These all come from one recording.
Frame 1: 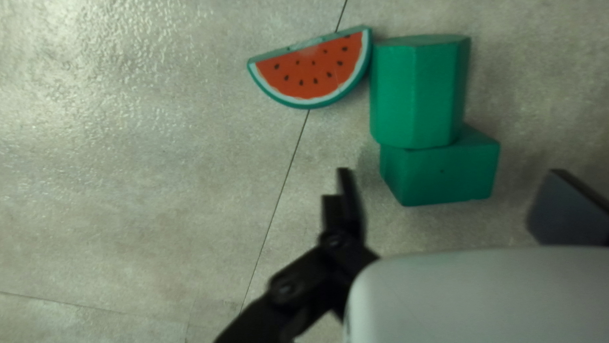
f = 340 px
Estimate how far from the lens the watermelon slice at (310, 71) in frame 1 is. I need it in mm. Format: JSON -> {"answer_mm": 138}
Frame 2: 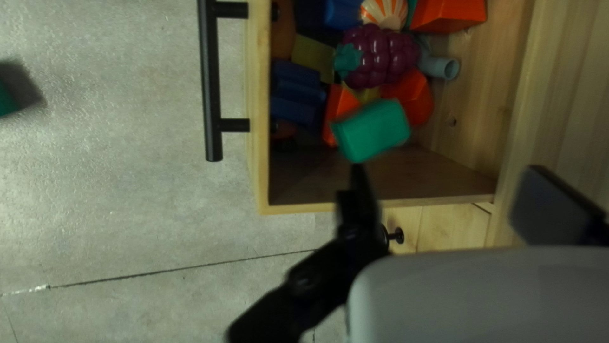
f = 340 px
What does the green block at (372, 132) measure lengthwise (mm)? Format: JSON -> {"answer_mm": 55}
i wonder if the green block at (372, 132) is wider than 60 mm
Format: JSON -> {"answer": false}
